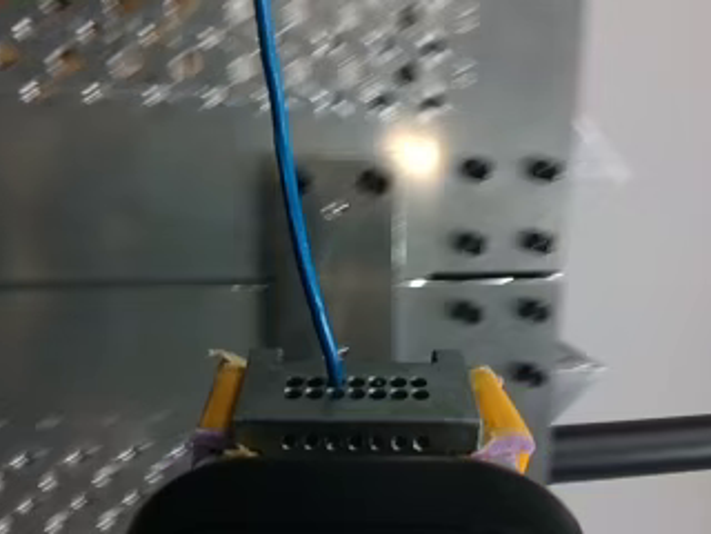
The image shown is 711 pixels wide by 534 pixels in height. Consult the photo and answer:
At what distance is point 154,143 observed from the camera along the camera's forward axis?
239mm

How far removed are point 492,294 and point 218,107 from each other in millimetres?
132

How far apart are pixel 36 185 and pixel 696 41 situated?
0.28 metres

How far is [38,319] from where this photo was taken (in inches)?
9.61

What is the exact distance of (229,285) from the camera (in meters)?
0.26

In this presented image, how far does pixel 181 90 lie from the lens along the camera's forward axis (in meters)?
0.24

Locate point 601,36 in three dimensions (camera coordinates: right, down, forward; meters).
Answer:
(0.105, -0.098, 0.290)

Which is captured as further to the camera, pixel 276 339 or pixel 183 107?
pixel 276 339

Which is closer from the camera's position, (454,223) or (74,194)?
(74,194)

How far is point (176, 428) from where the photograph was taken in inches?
10.42

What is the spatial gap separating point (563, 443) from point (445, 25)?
21.2 cm

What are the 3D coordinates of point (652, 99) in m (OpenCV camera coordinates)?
(0.132, -0.075, 0.304)

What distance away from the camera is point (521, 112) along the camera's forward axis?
0.872 ft

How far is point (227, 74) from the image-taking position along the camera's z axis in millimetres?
240

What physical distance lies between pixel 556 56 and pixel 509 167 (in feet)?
0.15

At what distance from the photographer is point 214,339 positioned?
0.26 meters

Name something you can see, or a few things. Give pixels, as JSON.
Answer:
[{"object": "black connector", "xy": [354, 403]}, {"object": "blue cable", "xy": [294, 210]}]

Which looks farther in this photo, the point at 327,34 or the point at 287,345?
the point at 287,345
